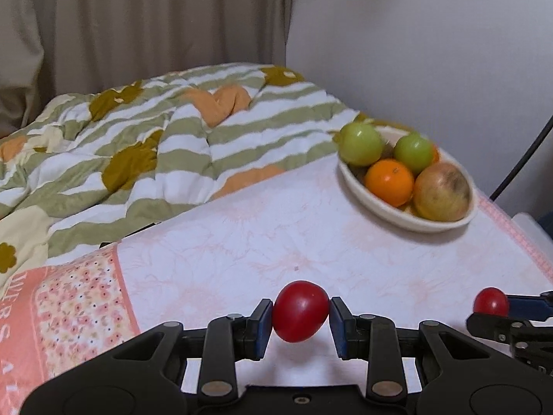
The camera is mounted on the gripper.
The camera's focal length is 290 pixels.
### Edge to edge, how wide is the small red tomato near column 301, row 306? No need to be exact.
Approx. 27 millimeters

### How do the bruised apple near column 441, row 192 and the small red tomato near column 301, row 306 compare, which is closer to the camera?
The small red tomato

